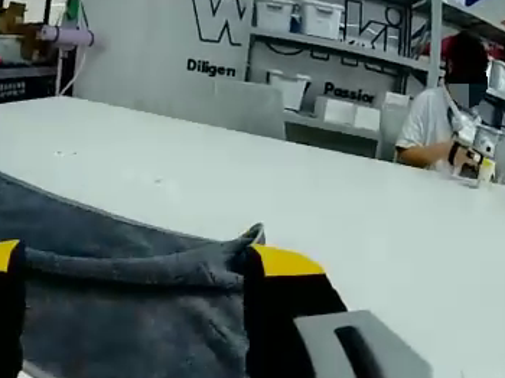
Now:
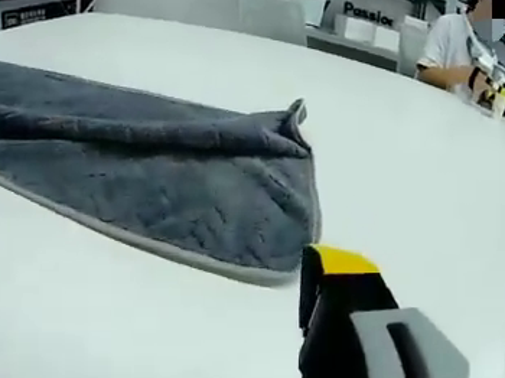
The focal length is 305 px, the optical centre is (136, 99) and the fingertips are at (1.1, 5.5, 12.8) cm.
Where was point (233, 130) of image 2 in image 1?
[173, 270]
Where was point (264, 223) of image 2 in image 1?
[194, 375]
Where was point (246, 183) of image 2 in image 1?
[182, 329]
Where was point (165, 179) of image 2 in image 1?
[95, 321]
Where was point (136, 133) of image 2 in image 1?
[68, 269]
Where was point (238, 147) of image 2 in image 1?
[181, 285]
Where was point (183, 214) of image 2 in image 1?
[109, 361]
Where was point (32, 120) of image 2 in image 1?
out of view
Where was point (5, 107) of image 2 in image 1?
out of view
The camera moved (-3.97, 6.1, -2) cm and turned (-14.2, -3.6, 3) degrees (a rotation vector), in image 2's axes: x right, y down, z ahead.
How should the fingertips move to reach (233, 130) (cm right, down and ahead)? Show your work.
In image 1: (173, 270)
Lens distortion: too large to triangulate
Estimated depth ≈ 31.2 cm
Right of the camera ≈ 10.3 cm
Down from the camera ≈ 3.3 cm
Offset = (right, down, depth) - fingertips = (10.3, 3.3, 31.2) - (1.1, 5.5, 12.8) = (9.2, -2.2, 18.4) cm
Between the fingers? no
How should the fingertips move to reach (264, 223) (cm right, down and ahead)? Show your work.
In image 1: (194, 375)
Lens distortion: significant, but it mostly cancels in the depth
With the camera's turn undone = (194, 375) rotated by (14.2, 3.6, -3) degrees = (214, 260)
Shift in x = 214 - 264 = -50 px
Pixels from centre = 214 - 136 = 78 px
Depth = (focal length × move right - pixels from centre × move ahead) / shift = (305 × (-3.97) - 78 × (-2)) / (-50) = (-1210.85 - (-156)) / (-50) = -1054.85 / (-50) = 21.1 cm
Right of the camera ≈ 10.1 cm
Down from the camera ≈ 9.7 cm
Offset = (right, down, depth) - fingertips = (10.1, 9.7, 21.1) - (1.1, 5.5, 12.8) = (9.0, 4.2, 8.3) cm
Between the fingers? no
